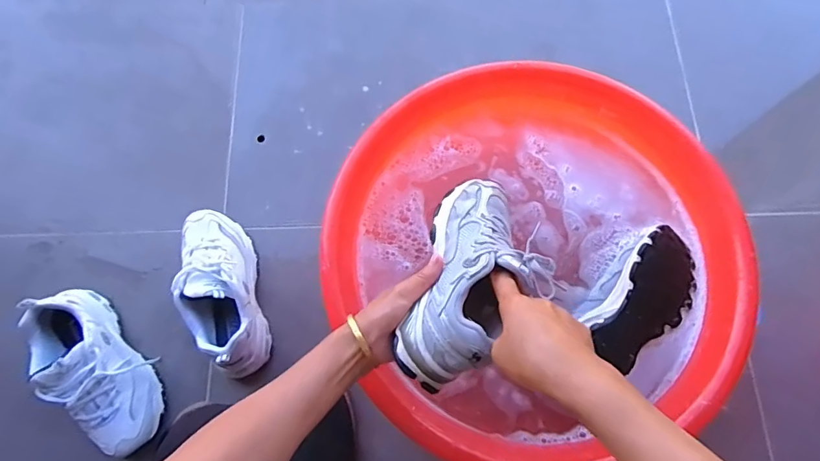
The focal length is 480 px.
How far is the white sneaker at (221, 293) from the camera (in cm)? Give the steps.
Edge pixels: (204, 209), (235, 379)
True size across the view ≈ 24.4 cm
Size in the image = √((235 − 204)² + (379 − 209)²) = 173 px
Distance = focal length × true size / size in the image = 480 × 24.4 / 173 = 67.7 cm
